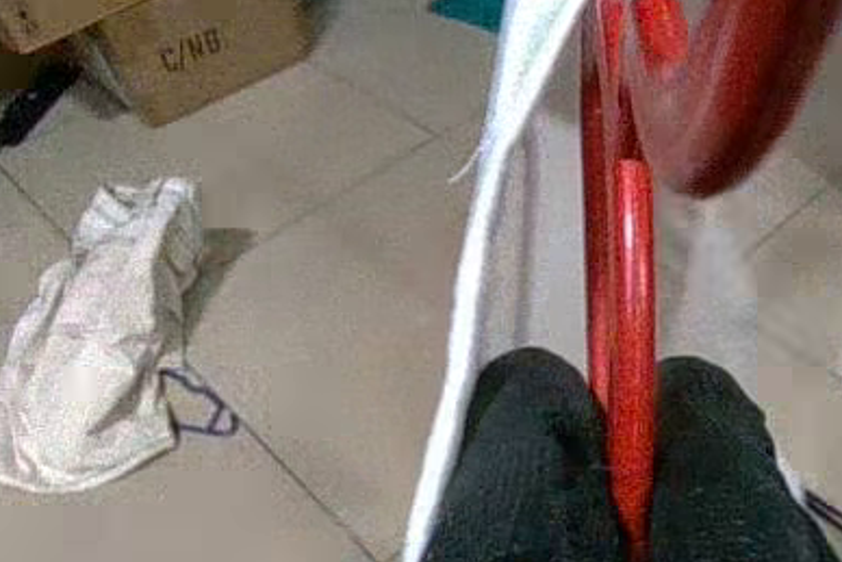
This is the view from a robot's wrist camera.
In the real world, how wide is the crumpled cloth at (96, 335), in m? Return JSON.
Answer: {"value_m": 0.209}
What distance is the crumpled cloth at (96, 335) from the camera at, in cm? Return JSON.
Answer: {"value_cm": 104.2}
